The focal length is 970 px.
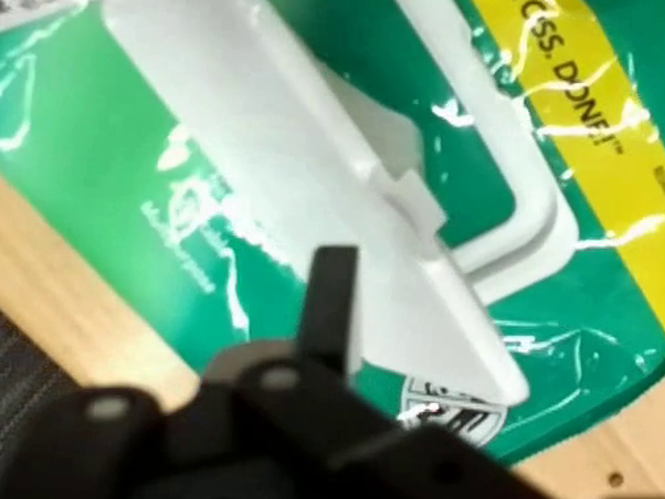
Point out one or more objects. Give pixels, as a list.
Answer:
- yellow band [558, 70]

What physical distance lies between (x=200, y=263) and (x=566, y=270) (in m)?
0.090

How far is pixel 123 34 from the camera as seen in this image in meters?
0.211

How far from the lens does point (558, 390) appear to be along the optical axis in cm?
26.2

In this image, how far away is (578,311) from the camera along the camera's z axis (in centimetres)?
24.8

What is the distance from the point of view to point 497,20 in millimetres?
206

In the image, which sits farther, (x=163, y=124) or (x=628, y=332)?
(x=628, y=332)

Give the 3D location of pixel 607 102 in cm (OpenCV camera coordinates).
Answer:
(6.3, -3.4, 21.5)

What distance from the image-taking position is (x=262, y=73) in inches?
8.18

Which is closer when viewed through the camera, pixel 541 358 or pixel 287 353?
pixel 287 353

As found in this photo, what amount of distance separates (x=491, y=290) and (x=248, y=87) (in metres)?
0.078

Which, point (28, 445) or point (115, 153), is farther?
point (115, 153)

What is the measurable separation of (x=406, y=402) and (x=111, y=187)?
9.2cm

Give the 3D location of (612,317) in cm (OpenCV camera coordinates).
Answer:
(7.4, 1.8, 25.1)

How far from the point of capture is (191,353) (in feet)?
0.823

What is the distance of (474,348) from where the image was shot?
0.192 m

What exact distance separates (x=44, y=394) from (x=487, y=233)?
129.5cm

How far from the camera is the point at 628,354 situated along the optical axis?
0.851ft
